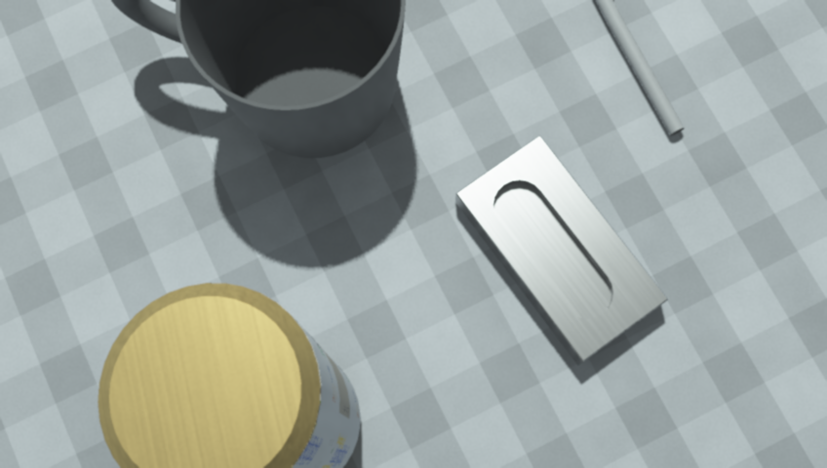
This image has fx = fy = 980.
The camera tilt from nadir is 14°.
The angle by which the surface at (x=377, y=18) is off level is 84°.
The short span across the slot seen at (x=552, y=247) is 20 millimeters.
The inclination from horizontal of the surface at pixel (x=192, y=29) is 86°.
